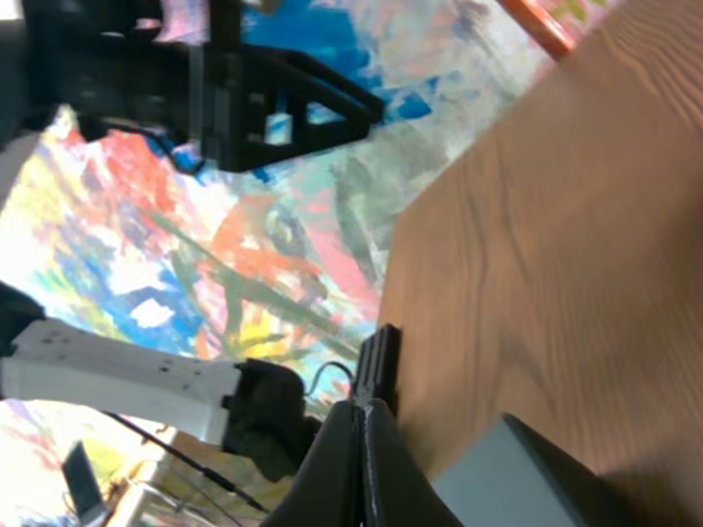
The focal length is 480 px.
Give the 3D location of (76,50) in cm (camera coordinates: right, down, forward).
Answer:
(-17.0, -13.2, 29.2)

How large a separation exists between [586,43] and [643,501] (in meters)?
0.644

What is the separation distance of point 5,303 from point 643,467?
1.710 feet

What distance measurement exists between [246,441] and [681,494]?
329 millimetres

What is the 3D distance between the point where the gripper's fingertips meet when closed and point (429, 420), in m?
0.404

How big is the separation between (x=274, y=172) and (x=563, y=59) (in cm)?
59.1

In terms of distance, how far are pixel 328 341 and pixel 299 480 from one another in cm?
129.6

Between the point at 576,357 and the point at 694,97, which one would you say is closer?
the point at 576,357

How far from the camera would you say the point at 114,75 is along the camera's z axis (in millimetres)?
291

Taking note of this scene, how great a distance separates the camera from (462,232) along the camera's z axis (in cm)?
66.2

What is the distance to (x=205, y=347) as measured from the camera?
4.931ft

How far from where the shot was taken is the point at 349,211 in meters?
1.050

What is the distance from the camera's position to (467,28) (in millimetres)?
771

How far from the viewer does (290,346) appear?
140.2cm

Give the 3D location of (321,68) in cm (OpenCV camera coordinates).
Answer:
(-2.2, -14.4, 34.8)

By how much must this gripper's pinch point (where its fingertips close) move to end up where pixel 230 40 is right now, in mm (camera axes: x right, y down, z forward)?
(-67, -159, 168)

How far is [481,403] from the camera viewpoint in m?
0.424

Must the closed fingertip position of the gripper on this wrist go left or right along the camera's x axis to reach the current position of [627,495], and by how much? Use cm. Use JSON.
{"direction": "right", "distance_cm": 15.9}

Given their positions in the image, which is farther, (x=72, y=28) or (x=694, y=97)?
(x=694, y=97)

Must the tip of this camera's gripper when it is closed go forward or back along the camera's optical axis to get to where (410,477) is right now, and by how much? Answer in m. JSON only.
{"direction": "back", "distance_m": 0.029}

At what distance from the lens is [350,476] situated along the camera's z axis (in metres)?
0.066

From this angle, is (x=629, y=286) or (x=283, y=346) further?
(x=283, y=346)

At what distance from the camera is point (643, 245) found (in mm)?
369

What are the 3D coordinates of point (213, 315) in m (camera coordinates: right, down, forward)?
(-0.405, 0.152, 1.395)

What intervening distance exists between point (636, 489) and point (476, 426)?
15.2 centimetres

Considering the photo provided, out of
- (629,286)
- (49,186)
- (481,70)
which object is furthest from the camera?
(49,186)

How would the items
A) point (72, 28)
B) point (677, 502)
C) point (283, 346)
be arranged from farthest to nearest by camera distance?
point (283, 346), point (72, 28), point (677, 502)
